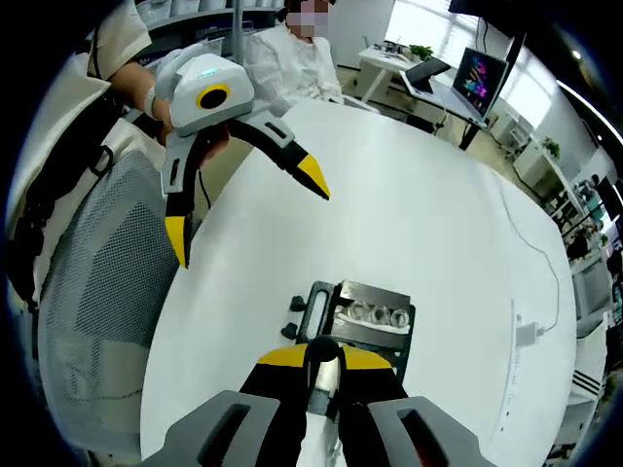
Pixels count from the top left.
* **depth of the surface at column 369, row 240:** 0.284 meters
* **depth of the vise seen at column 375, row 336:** 0.184 meters
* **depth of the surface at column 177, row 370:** 0.174 meters
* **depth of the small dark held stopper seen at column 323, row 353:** 0.115 meters
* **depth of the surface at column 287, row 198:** 0.302 meters
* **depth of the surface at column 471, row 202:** 0.361 meters
